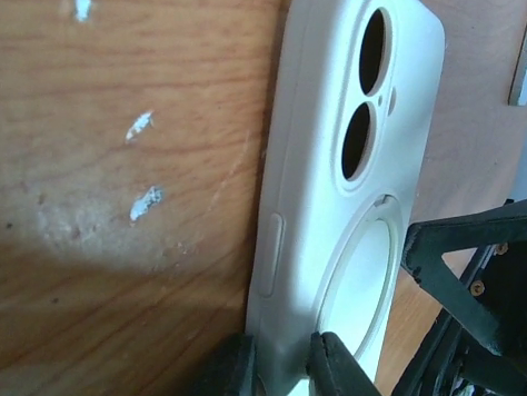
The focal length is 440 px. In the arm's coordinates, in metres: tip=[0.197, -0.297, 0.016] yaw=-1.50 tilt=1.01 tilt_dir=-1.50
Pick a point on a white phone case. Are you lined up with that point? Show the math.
White phone case: pixel (363, 46)
Where the gripper would land if lowered straight down: (282, 359)
Gap right in the image ≈ 0.023 m
Gap up in the image ≈ 0.064 m
Image right, in the arm's axes = (cos(yaw), sin(yaw)) = (cos(-1.50), sin(-1.50)) = (0.071, -0.997)
Image up, in the arm's axes = (-sin(yaw), cos(yaw)) = (0.997, 0.071)
Move = gap right * image right + gap up * image up = 0.023 * (0.071, -0.997) + 0.064 * (0.997, 0.071) = (0.065, -0.018) m
Goal = tip + move = (0.197, -0.297) + (0.065, -0.018) = (0.262, -0.315) m
Length of the move = sqrt(0.065^2 + (-0.018)^2) = 0.067 m
Lined up (within 0.02 m)? 0.067 >= 0.02, so no
